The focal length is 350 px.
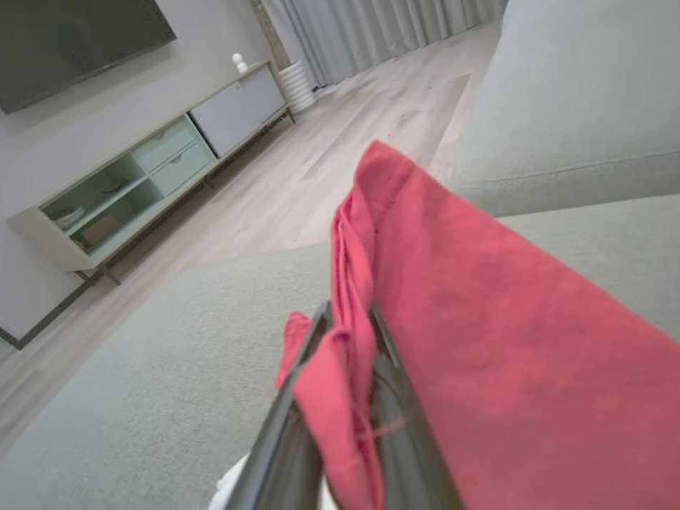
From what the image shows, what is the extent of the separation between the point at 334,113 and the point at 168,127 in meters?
1.143

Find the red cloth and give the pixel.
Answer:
[491,339]

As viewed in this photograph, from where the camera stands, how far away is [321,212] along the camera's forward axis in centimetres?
138.7

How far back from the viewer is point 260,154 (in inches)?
102.79

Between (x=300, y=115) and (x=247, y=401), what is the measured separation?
317.9cm

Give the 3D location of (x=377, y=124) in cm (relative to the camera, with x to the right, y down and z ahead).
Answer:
(20.5, -71.6, 197.7)

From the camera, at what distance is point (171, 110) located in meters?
2.401

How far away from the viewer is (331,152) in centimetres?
192.9

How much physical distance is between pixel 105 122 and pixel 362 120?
4.907ft

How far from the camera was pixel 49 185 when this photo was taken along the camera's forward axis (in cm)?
181.2

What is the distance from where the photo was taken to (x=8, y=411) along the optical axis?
1268mm

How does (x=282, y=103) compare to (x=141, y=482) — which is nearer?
(x=141, y=482)

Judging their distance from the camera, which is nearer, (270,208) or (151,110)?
(270,208)

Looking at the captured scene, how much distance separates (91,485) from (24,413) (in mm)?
1414

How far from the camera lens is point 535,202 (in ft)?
1.334

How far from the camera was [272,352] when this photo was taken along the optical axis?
0.277 meters

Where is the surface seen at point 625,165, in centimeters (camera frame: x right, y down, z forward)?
(29.5, -9.3, 35.7)
